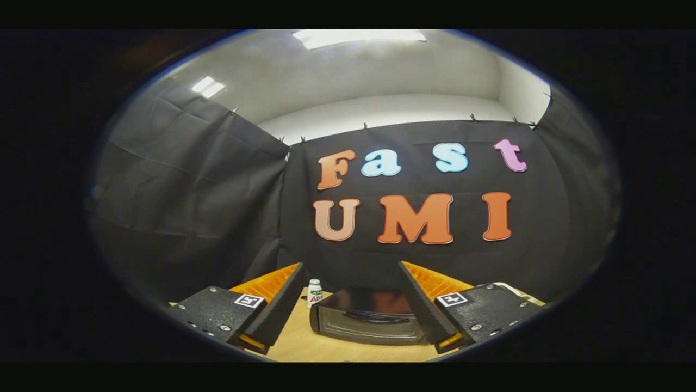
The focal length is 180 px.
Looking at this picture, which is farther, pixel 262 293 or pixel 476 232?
pixel 476 232

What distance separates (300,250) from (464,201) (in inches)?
38.28

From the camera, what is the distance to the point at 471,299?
63mm

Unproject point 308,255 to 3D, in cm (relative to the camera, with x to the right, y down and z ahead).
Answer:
(-26.2, 36.1, 102.1)

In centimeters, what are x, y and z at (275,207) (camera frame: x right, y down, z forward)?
(-53.2, 3.6, 117.4)

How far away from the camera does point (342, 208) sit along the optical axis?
3.207ft

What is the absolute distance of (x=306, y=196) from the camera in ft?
3.701

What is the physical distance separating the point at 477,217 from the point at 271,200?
124.8cm

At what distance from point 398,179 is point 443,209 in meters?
0.278

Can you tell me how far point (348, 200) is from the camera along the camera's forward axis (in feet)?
3.171

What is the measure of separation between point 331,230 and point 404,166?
21.94 inches

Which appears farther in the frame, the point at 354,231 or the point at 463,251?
the point at 354,231

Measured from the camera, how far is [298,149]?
1.247 m

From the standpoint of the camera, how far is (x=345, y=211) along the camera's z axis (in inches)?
37.74

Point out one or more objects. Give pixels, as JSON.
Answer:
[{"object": "black toaster oven", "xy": [362, 318]}, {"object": "small white bottle", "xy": [314, 292]}, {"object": "wooden table", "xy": [305, 345]}]

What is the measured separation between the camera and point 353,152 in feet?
3.357

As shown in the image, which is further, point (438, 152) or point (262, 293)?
point (438, 152)

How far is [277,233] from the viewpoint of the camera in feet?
3.834
